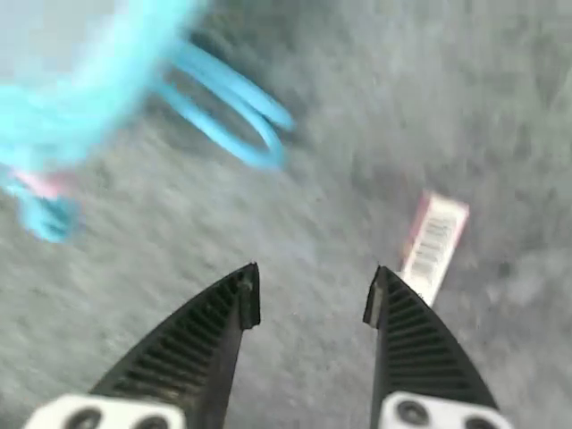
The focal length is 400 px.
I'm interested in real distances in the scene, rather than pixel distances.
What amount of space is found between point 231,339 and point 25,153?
4.80 inches

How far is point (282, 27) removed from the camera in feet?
0.50

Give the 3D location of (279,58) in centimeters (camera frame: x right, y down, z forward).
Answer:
(-0.6, -6.0, 15.5)

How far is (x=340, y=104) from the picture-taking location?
0.528ft

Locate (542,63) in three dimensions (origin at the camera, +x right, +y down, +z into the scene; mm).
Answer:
(97, -59, 158)

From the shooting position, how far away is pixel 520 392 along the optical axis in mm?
205

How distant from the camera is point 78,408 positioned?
0.233 ft

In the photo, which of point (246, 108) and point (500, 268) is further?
point (500, 268)

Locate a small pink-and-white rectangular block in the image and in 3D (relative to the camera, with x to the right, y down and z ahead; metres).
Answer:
(433, 244), at (0.057, 0.012, 0.167)

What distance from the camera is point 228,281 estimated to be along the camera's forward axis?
12.0 centimetres

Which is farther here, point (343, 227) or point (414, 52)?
point (343, 227)

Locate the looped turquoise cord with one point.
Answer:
[266, 155]

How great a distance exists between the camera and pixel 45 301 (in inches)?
7.21

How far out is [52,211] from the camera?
0.17m

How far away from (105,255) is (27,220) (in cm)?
3.4

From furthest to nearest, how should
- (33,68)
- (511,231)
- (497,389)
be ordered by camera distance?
(497,389), (511,231), (33,68)

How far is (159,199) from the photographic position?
0.17 meters

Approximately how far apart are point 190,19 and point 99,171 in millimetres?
70
